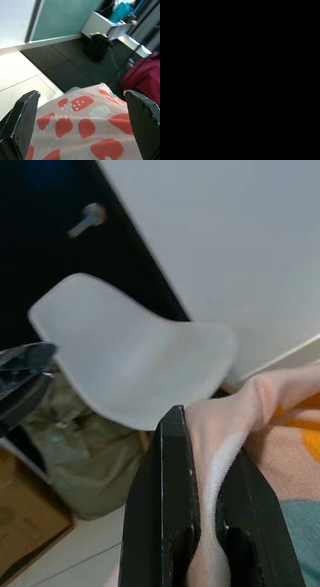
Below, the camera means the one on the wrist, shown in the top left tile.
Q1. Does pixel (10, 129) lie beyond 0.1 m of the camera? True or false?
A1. False.

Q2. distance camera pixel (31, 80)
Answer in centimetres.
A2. 130.6

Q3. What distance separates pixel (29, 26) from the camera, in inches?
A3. 55.4

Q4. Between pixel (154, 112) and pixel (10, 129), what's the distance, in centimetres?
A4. 7.5

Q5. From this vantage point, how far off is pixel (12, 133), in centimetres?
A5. 6.4

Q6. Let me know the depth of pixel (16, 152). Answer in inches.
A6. 2.7

